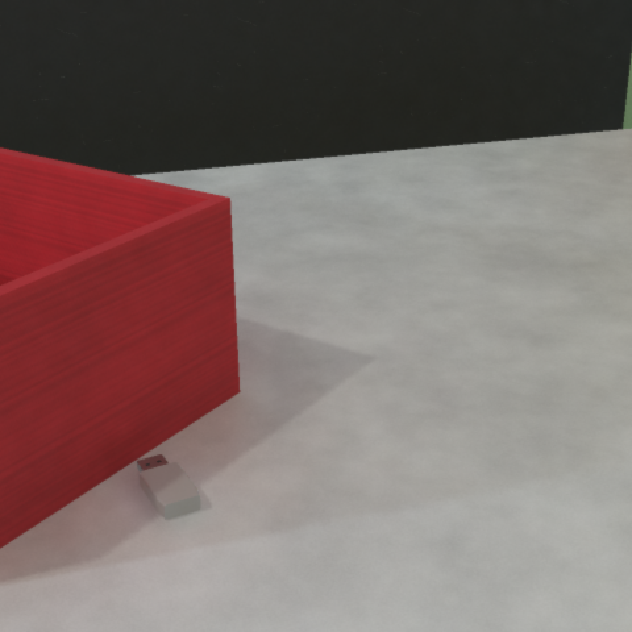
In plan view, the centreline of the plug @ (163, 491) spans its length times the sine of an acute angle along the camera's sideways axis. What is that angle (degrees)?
Approx. 28°
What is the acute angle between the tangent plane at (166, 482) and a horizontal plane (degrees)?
Approx. 0°
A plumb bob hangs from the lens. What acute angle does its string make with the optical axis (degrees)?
Approx. 65°
